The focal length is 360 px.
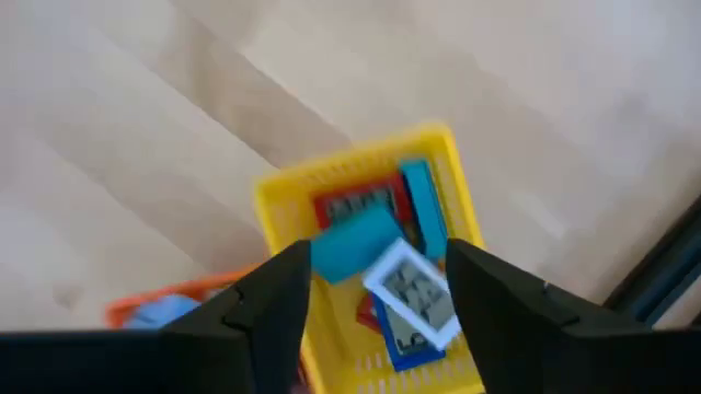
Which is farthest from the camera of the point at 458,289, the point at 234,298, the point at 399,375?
the point at 399,375

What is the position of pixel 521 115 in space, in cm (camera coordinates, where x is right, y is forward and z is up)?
(11.7, 24.1, 5.5)

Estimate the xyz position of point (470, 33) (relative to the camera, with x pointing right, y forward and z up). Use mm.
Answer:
(82, 238, 109)

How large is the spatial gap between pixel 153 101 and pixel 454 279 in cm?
24.8

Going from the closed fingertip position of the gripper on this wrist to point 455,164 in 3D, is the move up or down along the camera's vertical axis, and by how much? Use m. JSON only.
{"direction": "up", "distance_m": 0.035}

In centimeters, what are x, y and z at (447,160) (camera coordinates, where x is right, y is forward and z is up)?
(5.4, 19.5, 2.0)

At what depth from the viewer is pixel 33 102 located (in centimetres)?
26.0

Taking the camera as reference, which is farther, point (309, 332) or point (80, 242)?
point (80, 242)

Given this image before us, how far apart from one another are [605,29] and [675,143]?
0.09m

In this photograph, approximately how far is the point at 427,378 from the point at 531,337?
17.5 centimetres

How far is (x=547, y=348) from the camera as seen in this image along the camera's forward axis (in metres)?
0.06

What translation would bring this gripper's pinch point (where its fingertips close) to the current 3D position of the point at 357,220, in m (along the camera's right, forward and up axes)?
(-0.005, 0.107, 0.004)

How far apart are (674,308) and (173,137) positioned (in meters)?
0.36

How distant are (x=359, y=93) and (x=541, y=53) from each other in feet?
0.41

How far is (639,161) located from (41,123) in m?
0.42

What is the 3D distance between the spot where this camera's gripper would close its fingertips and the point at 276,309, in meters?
0.05

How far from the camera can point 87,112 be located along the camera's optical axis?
0.26 metres

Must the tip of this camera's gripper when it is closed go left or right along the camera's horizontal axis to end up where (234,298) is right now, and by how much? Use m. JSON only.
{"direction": "left", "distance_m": 0.033}

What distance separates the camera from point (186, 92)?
253 mm

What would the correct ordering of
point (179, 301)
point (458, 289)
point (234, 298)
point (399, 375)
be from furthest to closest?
point (399, 375) → point (179, 301) → point (458, 289) → point (234, 298)

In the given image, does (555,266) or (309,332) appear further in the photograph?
(555,266)

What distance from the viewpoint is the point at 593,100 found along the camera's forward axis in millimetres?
237

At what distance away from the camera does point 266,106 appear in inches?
9.88

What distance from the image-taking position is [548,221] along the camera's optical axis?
0.804 ft

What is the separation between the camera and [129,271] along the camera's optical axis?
10.51 inches

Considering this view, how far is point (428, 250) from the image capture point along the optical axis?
0.22m
